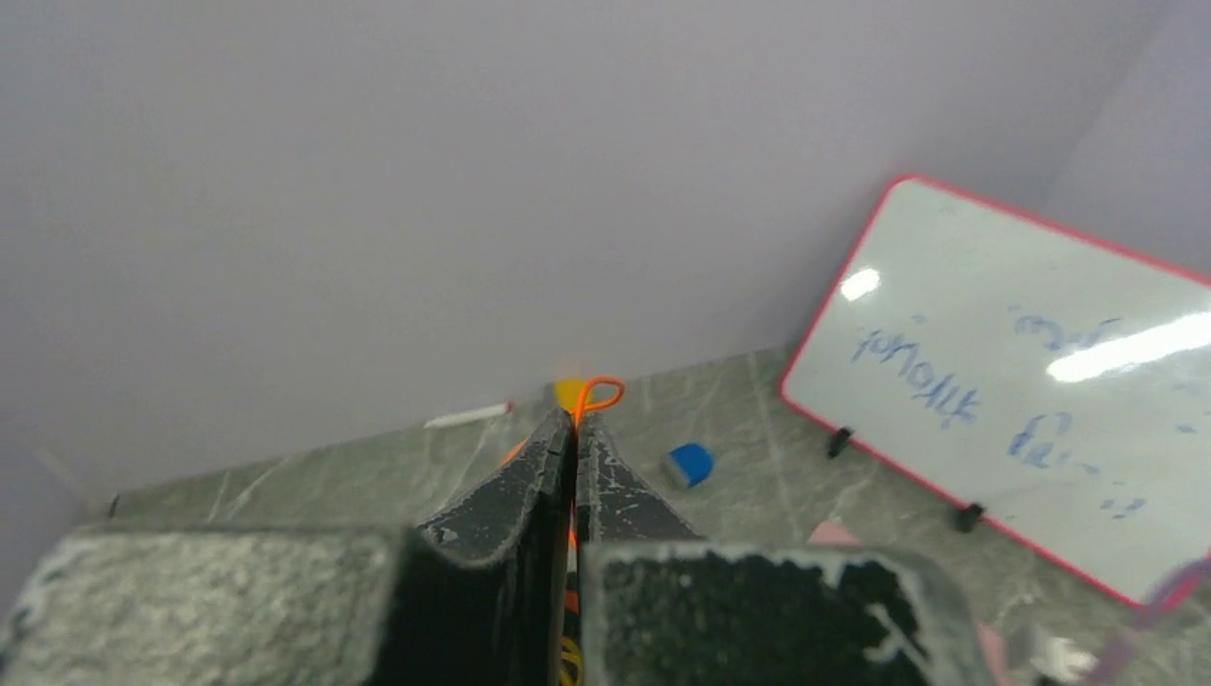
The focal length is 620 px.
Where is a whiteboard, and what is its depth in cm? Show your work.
Location: (1000, 358)
Edges: (975, 503), (1117, 248)
Apparent size = sqrt((1117 - 975)**2 + (503 - 248)**2) = 292 px
Actual size ~ 28.8 cm
Depth = focal length * actual size / apparent size = 620 * 28.8 / 292 = 61.2 cm
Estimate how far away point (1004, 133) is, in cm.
69.4
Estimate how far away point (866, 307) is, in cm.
71.0
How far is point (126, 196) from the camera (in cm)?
47.6
